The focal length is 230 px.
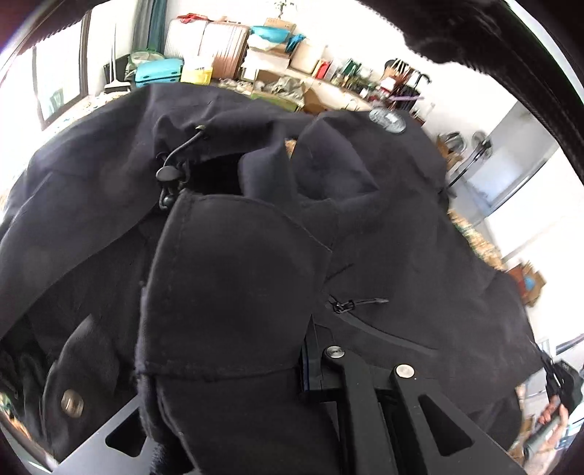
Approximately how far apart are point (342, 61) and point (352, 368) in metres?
2.498

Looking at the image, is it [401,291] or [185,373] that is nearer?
[185,373]

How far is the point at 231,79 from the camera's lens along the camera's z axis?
1.762m

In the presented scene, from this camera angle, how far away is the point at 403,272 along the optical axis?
21.5cm

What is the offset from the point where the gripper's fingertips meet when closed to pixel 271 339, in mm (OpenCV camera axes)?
(-7, -2, -54)

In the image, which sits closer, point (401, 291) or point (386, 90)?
point (401, 291)

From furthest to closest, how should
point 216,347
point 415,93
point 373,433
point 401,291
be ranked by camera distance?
1. point 415,93
2. point 401,291
3. point 216,347
4. point 373,433

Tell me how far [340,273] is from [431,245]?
145mm

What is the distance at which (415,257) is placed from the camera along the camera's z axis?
0.227 meters

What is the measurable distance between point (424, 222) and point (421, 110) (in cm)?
268.0

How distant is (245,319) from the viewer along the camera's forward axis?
71mm

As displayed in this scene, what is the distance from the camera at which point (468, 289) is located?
253 mm

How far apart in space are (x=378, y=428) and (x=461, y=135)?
10.930 ft

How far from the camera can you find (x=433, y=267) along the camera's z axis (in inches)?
9.33

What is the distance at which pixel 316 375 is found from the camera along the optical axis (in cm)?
7.1

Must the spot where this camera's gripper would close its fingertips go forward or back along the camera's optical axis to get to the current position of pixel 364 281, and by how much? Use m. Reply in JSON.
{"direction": "forward", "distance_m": 0.070}

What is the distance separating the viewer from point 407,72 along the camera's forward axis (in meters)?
1.330

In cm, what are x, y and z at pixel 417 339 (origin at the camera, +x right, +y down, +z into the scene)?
(12.5, 9.2, 18.6)

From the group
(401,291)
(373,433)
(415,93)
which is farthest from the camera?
(415,93)

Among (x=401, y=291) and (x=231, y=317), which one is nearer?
(x=231, y=317)

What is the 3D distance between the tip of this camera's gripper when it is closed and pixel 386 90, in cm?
211.9

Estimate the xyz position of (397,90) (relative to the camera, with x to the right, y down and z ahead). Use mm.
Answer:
(930, -1367, 1459)

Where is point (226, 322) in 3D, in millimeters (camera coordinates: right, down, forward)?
(-21, 24, 67)

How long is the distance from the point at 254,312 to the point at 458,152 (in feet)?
10.528

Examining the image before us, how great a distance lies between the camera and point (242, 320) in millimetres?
71

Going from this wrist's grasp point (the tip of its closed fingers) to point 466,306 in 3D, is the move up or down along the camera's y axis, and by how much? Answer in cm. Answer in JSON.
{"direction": "down", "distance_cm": 4.7}

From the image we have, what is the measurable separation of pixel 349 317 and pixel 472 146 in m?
3.430
